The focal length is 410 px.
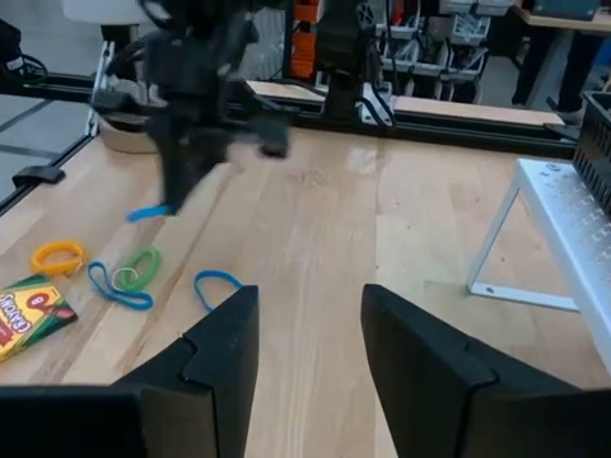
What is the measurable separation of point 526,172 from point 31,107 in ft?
10.771

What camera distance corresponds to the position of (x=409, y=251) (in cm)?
45.8

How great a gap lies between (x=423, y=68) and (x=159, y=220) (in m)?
2.172

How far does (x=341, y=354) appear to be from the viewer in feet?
1.134

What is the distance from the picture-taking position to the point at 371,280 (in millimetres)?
417

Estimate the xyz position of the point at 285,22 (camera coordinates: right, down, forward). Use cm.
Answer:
(-13.7, -138.1, 274.5)

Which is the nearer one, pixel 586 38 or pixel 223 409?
pixel 223 409

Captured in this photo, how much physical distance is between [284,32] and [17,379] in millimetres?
2883

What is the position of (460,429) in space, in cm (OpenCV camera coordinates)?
(2.3, 3.0, 6.3)

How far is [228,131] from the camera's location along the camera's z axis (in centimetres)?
34.7

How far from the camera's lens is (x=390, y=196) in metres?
0.543

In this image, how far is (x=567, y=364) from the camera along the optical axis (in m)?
0.360

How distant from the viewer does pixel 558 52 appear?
2.403 metres

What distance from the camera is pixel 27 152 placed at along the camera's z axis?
223.8 cm

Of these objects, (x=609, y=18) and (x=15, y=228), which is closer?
(x=15, y=228)

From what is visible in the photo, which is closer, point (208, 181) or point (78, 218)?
point (78, 218)

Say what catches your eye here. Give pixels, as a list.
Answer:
- blue rubber band [153,211]

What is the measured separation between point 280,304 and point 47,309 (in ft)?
0.671
